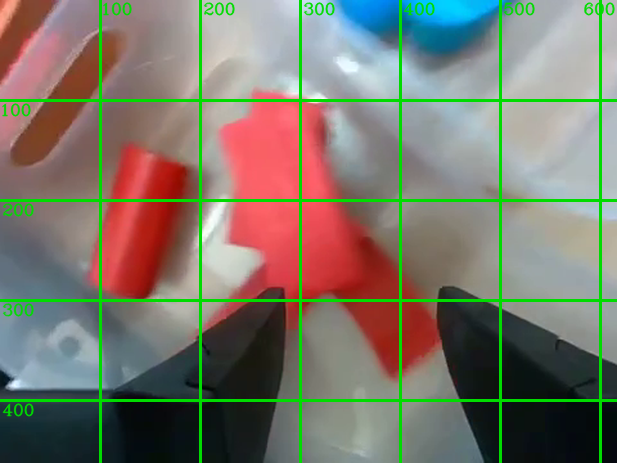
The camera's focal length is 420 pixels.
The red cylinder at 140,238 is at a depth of 19 centimetres.
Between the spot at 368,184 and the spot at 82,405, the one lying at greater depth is the spot at 368,184.
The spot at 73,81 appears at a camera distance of 20 centimetres.
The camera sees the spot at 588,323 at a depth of 18 centimetres.
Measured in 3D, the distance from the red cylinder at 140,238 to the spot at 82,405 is 17 centimetres.
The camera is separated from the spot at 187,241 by 21 centimetres.
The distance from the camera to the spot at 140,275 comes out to 20 centimetres.
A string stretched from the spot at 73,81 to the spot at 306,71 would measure 11 centimetres.
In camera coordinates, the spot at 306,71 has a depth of 19 centimetres.
